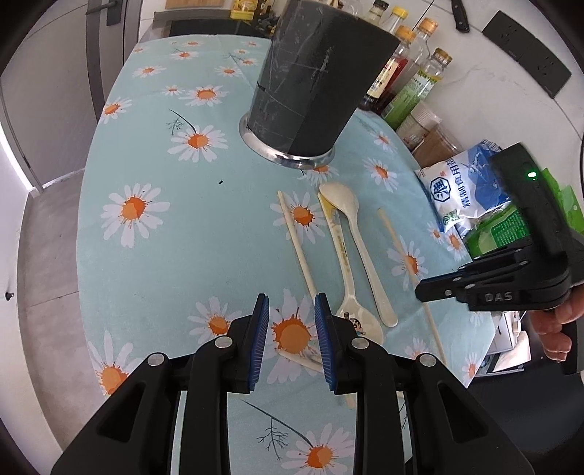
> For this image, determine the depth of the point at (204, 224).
Maybe 0.167 m.
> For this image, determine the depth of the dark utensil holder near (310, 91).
Maybe 0.155 m.
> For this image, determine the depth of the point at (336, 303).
Maybe 0.176 m.
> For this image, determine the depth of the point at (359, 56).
Maybe 0.122 m.
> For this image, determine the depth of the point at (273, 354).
Maybe 0.143 m.
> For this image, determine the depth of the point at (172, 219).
Maybe 0.159 m.
